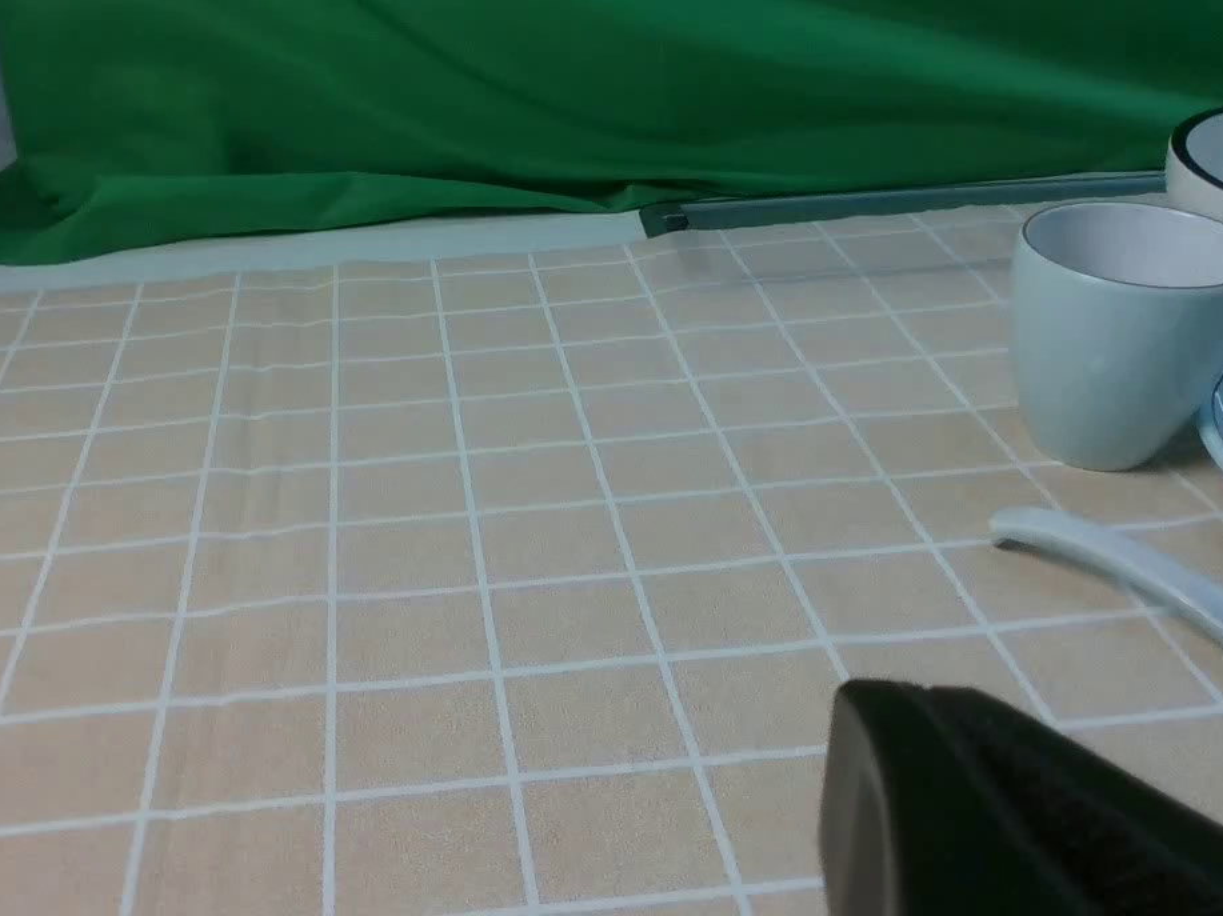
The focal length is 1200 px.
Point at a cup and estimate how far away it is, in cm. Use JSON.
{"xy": [1100, 367], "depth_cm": 38.4}
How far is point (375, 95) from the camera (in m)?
0.606
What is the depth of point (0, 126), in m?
0.771
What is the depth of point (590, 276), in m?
0.564
